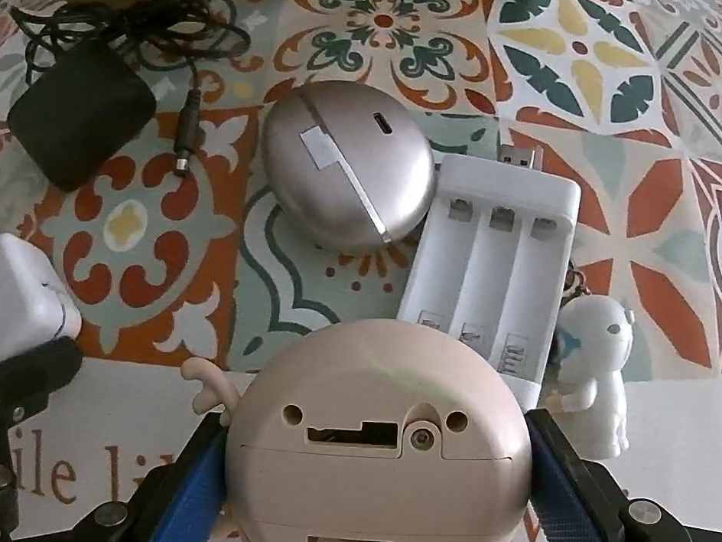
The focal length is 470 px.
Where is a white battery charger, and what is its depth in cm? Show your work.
Location: (489, 258)
Opposite edges: (414, 257), (561, 297)
Span in pixels = sqrt((561 - 414)^2 + (297 - 257)^2) = 152 px
Actual span ≈ 4.7 cm
Depth = focal length * actual span / span in pixels = 470 * 4.7 / 152 = 14.5 cm
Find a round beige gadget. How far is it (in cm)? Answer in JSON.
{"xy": [375, 471], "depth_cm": 9.0}
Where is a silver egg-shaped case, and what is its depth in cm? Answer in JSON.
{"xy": [349, 167], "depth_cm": 13.1}
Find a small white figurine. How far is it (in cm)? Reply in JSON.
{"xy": [593, 372], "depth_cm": 12.7}
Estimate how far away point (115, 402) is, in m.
0.14
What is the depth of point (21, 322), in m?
0.12
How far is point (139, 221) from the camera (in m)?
0.16
